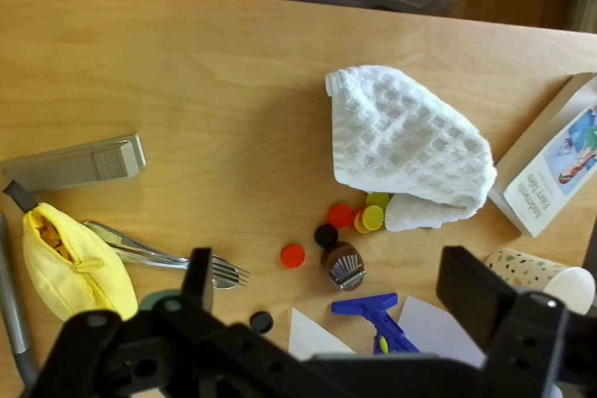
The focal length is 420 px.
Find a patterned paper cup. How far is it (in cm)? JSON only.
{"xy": [526, 271], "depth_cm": 58.6}
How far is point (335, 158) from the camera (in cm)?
46.6
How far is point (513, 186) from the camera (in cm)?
57.3
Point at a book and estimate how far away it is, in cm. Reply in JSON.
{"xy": [557, 154], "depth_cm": 57.3}
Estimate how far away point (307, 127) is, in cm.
51.9
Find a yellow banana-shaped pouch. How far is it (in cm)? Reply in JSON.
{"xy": [78, 274], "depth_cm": 43.9}
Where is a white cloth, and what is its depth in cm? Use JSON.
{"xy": [411, 148], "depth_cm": 45.8}
